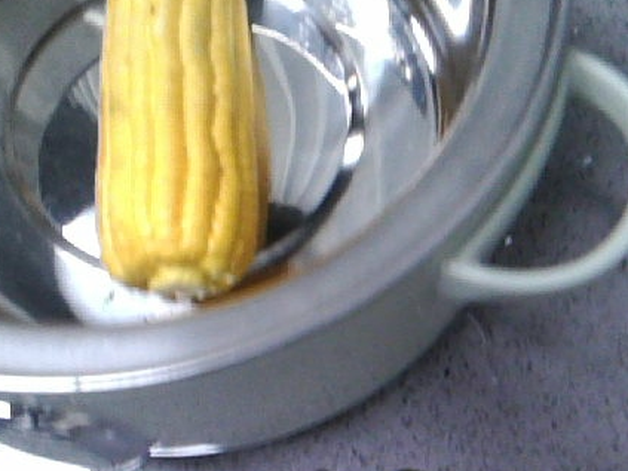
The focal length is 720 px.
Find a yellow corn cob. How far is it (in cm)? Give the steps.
Position in the image: (184, 131)
Opposite edges: (100, 142), (266, 142)
Size in the image = 266 − 100 = 166 px
Actual size ≈ 4.9 cm
Distance = focal length × actual size / size in the image = 720 × 4.9 / 166 = 21.3 cm
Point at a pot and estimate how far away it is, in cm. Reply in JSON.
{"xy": [388, 220], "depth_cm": 16.6}
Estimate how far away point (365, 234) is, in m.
0.17
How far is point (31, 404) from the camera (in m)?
0.16
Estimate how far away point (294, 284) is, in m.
0.16
